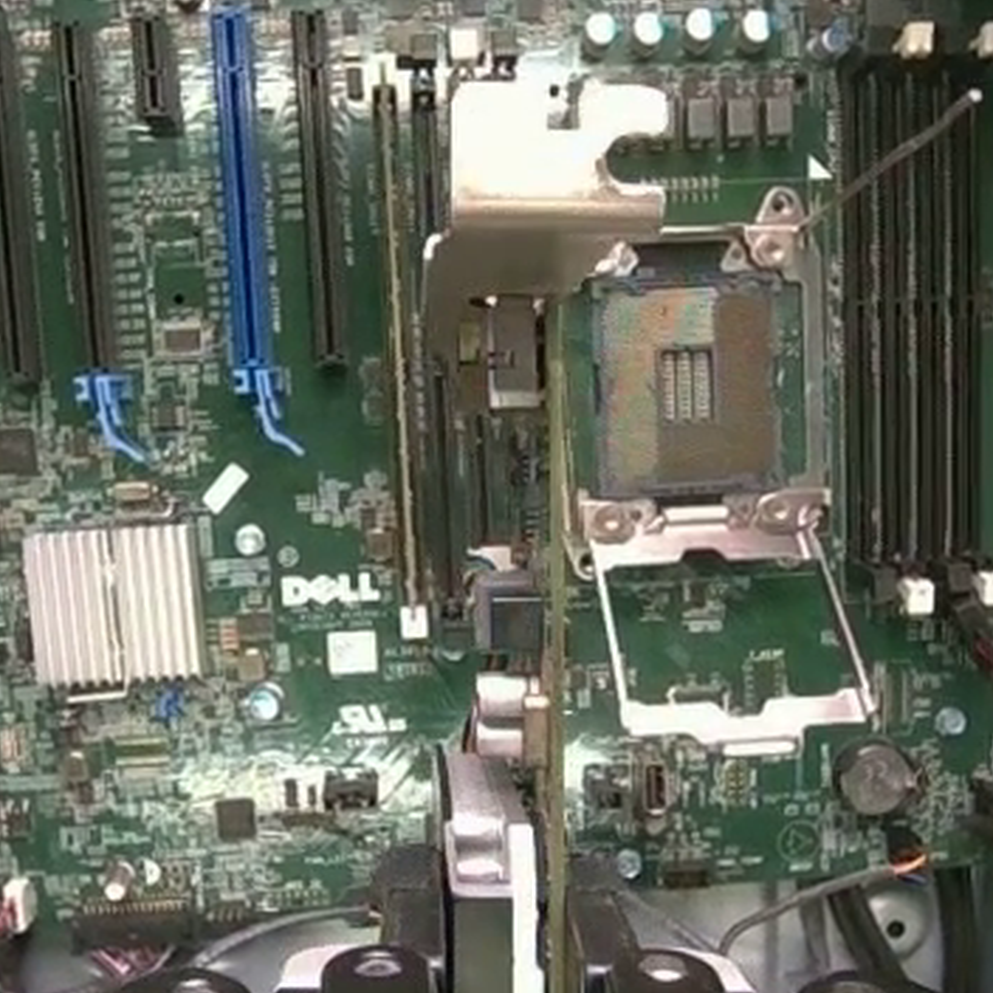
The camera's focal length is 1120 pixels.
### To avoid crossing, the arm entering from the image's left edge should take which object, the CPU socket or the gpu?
the gpu

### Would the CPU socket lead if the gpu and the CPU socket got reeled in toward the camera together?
no

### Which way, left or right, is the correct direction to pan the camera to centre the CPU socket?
right

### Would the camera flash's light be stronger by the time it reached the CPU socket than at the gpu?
no

